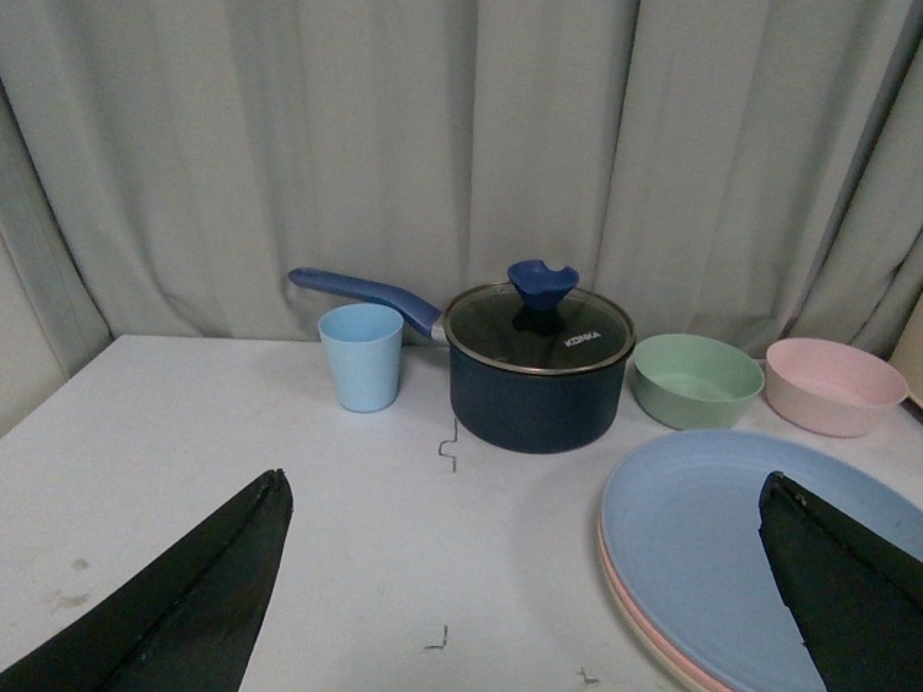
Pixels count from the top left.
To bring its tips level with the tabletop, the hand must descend 26 cm.
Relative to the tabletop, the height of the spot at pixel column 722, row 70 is 29 cm.
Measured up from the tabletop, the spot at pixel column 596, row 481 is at 0 cm.
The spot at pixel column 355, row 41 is 31 cm above the tabletop.
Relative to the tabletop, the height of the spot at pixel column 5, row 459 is 0 cm.
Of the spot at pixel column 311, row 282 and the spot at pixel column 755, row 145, the spot at pixel column 755, row 145 is higher.
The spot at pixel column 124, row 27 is 32 cm above the tabletop.
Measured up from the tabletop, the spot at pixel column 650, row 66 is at 29 cm.
